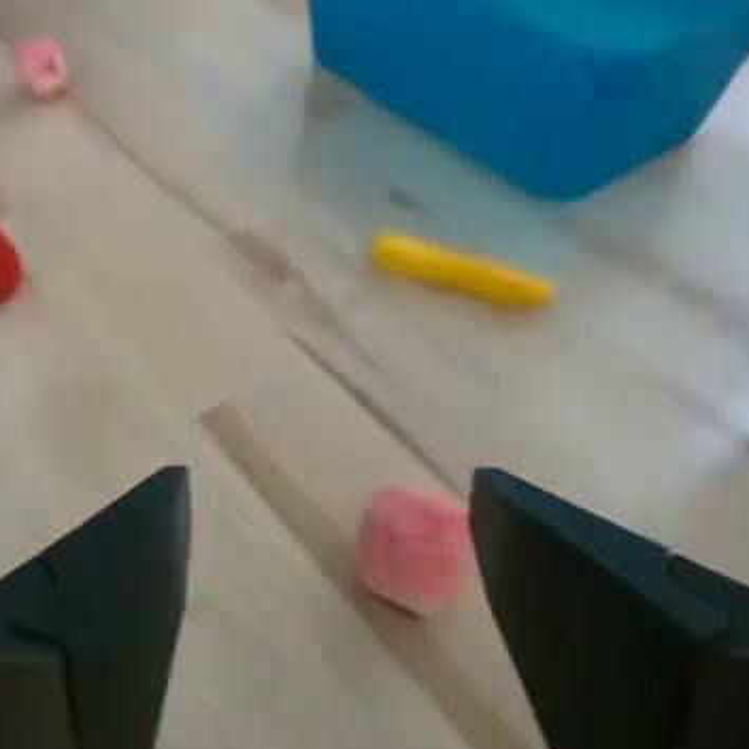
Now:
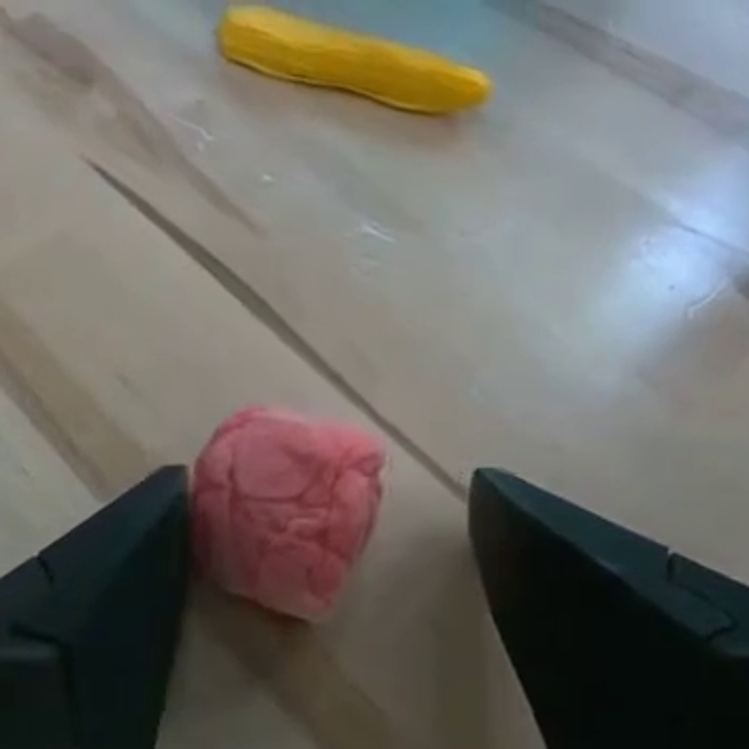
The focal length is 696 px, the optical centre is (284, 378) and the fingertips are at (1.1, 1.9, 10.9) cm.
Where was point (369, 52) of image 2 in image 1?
[471, 267]
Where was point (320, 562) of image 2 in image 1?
[434, 577]
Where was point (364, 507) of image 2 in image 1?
[460, 545]
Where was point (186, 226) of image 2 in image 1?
[347, 376]
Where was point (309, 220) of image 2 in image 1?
[429, 377]
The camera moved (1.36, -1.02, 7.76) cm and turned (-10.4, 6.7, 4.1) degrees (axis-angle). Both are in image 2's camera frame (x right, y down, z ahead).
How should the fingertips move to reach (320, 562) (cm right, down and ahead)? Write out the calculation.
In image 1: (434, 577)
Lens distortion: small
Corrected for the turn = (434, 577) rotated by (10.4, -6.7, -4.1) degrees = (356, 436)
Disparity in y = 436 - 562 = -126 px
Pixels from centre = 436 - 378 = 58 px
Depth = (focal length * move down - pixels from centre * move ahead) / disparity = (696 * (-1.02) - 58 * 7.76) / (-126) = (-709.92 - 450.08) / (-126) = -1160 / (-126) = 9.2 cm
Right of the camera = (x - centre x) * depth / focal length = (320 - 284) * 9.2 / 696 = 0.5 cm
Down from the camera = (y - centre y) * depth / focal length = (562 - 378) * 9.2 / 696 = 2.4 cm
Offset = (right, down, depth) - fingertips = (0.5, 2.4, 9.2) - (1.1, 1.9, 10.9) = (-0.6, 0.5, -1.7) cm
Would the fingertips close on that exact spot? yes
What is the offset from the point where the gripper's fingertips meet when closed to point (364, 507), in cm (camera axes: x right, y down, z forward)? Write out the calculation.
In image 1: (460, 545)
Lens distortion: small
Corrected for the turn = (460, 545) rotated by (10.4, -6.7, -4.1) degrees = (379, 404)
Disparity in y = 404 - 507 = -103 px
Pixels from centre = 404 - 378 = 26 px
Depth = (focal length * move down - pixels from centre * move ahead) / disparity = (696 * (-1.02) - 26 * 7.76) / (-103) = (-709.92 - 201.76) / (-103) = -911.68 / (-103) = 8.9 cm
Right of the camera = (x - centre x) * depth / focal length = (364 - 284) * 8.9 / 696 = 1.0 cm
Down from the camera = (y - centre y) * depth / focal length = (507 - 378) * 8.9 / 696 = 1.6 cm
Offset = (right, down, depth) - fingertips = (1.0, 1.6, 8.9) - (1.1, 1.9, 10.9) = (-0.1, -0.3, -2.0) cm
Would the fingertips close on that exact spot? yes
